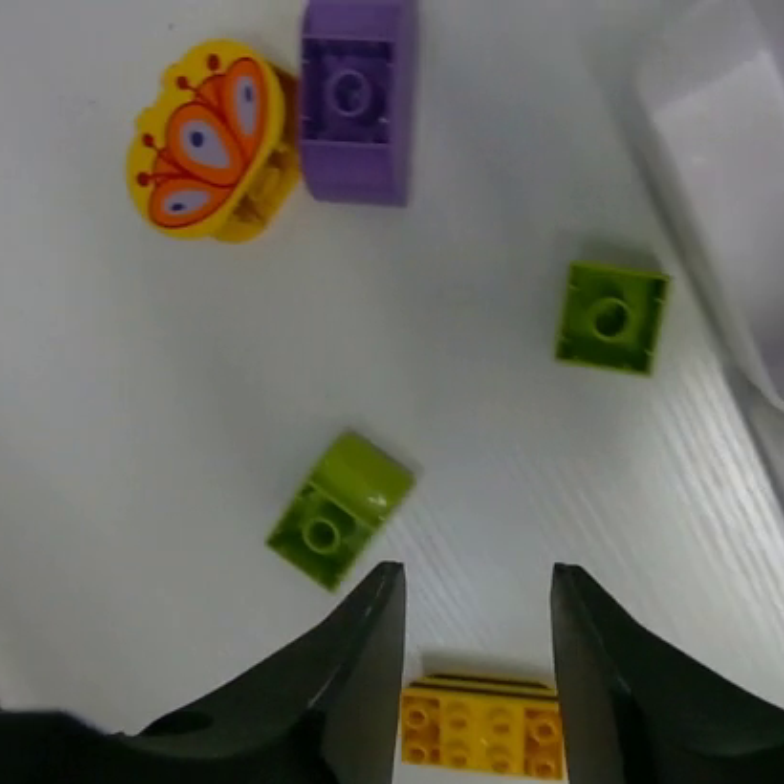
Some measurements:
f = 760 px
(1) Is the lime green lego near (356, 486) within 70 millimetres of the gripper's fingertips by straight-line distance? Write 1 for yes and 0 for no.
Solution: 0
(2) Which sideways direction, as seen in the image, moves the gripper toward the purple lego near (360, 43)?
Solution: left
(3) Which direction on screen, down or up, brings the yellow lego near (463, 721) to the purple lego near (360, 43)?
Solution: up
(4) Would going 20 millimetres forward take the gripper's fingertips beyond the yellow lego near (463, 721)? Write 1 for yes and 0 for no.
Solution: 0
